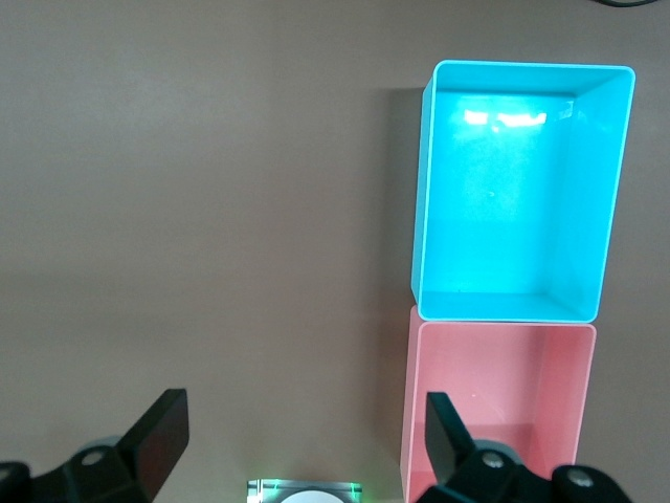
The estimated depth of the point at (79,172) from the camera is 58.3 cm.
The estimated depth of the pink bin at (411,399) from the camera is 57.7 cm.
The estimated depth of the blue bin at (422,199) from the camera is 53.5 cm.
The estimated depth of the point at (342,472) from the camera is 68.4 cm.
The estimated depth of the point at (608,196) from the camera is 50.3 cm.
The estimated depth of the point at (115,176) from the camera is 58.5 cm.
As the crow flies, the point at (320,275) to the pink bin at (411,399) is 22.3 cm.
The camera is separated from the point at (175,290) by 61.8 cm.
